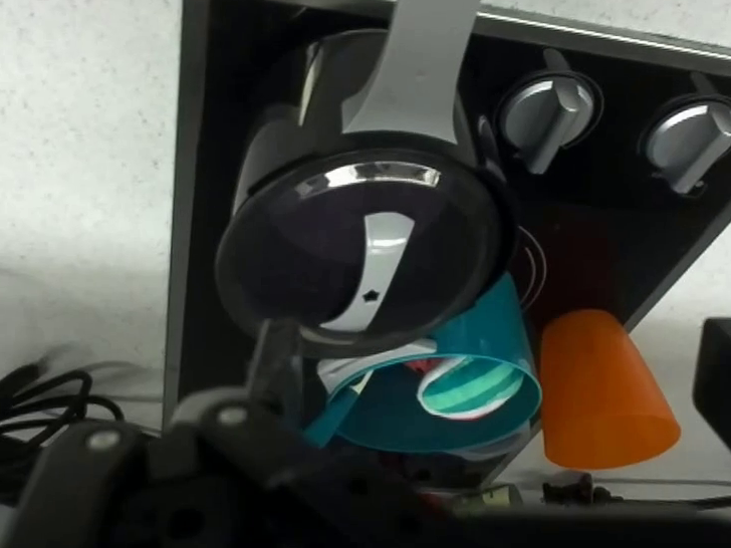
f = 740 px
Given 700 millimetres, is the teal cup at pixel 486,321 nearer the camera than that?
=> yes
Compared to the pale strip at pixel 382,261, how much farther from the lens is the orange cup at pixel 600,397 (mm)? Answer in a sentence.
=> The orange cup at pixel 600,397 sits deeper in the scene than the pale strip at pixel 382,261, by 151 millimetres.
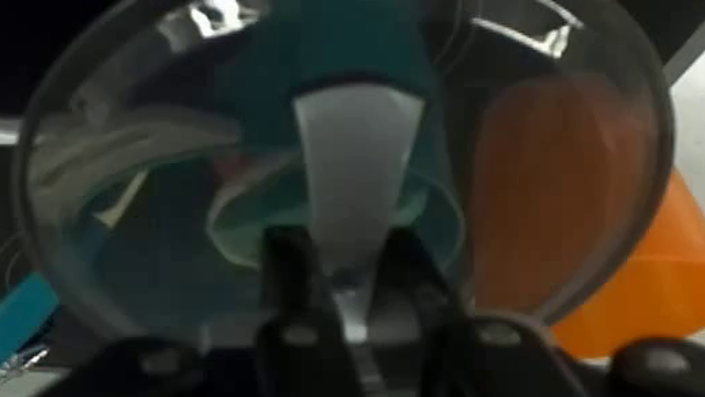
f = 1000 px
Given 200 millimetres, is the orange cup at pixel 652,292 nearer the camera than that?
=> no
